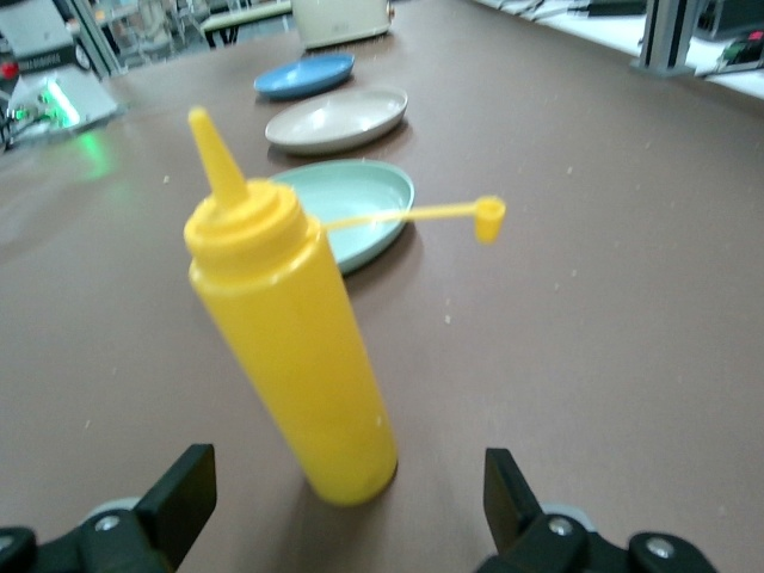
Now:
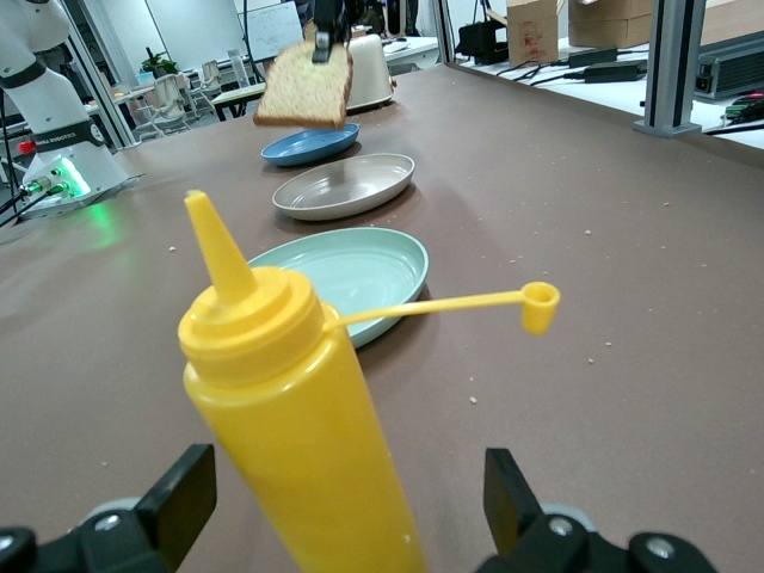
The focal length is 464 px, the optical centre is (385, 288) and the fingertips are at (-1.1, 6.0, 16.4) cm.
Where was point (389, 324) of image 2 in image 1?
[377, 251]
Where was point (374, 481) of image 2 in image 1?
[350, 369]
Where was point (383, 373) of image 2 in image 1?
[369, 294]
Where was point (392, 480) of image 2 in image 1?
[366, 371]
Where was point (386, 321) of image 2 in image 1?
[373, 248]
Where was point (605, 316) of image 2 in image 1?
[575, 249]
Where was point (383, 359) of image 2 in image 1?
[370, 283]
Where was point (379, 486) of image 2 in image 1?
[355, 374]
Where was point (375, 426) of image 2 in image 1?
[352, 322]
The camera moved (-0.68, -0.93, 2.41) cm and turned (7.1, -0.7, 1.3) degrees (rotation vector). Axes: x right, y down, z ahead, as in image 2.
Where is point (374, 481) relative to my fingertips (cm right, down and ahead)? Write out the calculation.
Match in image 1: (350, 369)
Lens distortion: small
With the camera's turn undone = (350, 369) rotated by (-7.1, 0.7, -1.3) degrees = (357, 431)
Parallax in y = 431 - 481 = -50 px
Pixels from centre = 431 - 288 = 143 px
Depth = (focal length * move down - pixels from centre * move ahead) / parallax = (464 * (-0.93) - 143 * 2.41) / (-50) = (-431.52 - 344.63) / (-50) = -776.15 / (-50) = 15.5 cm
Right of the camera = (x - centre x) * depth / focal length = (374 - 385) * 15.5 / 464 = -0.4 cm
Down from the camera = (y - centre y) * depth / focal length = (481 - 288) * 15.5 / 464 = 6.4 cm
From the fingertips = (right, down, depth) - fingertips = (-0.4, 6.4, 15.5) - (-1.1, 6.0, 16.4) = (0.7, 0.4, -0.9) cm
Would closing now pinch that exact spot? yes
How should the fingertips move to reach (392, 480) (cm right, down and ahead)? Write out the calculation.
Match in image 1: (366, 371)
Lens distortion: small
With the camera's turn undone = (366, 371) rotated by (-7.1, 0.7, -1.3) degrees = (374, 432)
Parallax in y = 432 - 480 = -48 px
Pixels from centre = 432 - 288 = 144 px
Depth = (focal length * move down - pixels from centre * move ahead) / parallax = (464 * (-0.93) - 144 * 2.41) / (-48) = (-431.52 - 347.04) / (-48) = -778.56 / (-48) = 16.2 cm
Right of the camera = (x - centre x) * depth / focal length = (392 - 385) * 16.2 / 464 = 0.2 cm
Down from the camera = (y - centre y) * depth / focal length = (480 - 288) * 16.2 / 464 = 6.7 cm
From the fingertips = (right, down, depth) - fingertips = (0.2, 6.7, 16.2) - (-1.1, 6.0, 16.4) = (1.3, 0.7, -0.2) cm
Would closing now pinch that exact spot? yes
